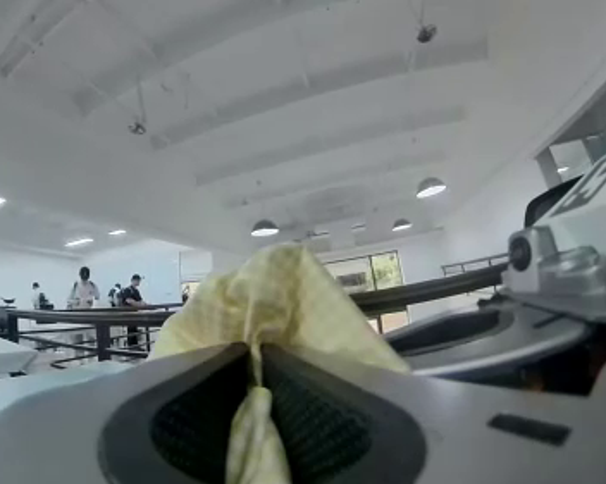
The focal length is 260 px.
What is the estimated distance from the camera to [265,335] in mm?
107

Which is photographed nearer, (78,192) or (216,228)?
(78,192)

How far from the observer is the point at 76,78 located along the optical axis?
75.18 inches

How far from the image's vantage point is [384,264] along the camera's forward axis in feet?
21.27

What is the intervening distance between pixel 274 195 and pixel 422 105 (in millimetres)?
3567

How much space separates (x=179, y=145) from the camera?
12.969 feet

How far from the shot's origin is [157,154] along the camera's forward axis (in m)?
3.88

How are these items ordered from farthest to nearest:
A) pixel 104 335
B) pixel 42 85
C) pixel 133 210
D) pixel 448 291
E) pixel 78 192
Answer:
pixel 133 210 > pixel 78 192 > pixel 42 85 > pixel 104 335 > pixel 448 291

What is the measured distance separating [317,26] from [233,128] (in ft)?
6.84

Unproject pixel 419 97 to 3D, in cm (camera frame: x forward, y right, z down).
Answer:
(390.8, 203.8, -234.4)

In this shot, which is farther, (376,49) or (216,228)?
(216,228)

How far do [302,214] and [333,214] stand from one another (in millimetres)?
765

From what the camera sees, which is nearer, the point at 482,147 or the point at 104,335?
the point at 104,335

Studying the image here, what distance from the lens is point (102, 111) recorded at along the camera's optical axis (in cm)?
252.0

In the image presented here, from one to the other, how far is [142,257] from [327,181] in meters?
4.51

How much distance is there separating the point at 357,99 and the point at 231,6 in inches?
95.36

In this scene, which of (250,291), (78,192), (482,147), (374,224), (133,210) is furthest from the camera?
(374,224)

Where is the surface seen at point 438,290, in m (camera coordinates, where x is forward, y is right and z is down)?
(1.010, 0.537, 0.194)

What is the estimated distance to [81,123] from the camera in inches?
95.16

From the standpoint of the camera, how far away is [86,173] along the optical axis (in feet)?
8.78

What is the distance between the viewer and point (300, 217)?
255.48 inches

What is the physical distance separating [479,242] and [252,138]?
17.472ft

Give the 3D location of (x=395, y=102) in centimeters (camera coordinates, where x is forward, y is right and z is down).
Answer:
(396.9, 161.7, -227.0)
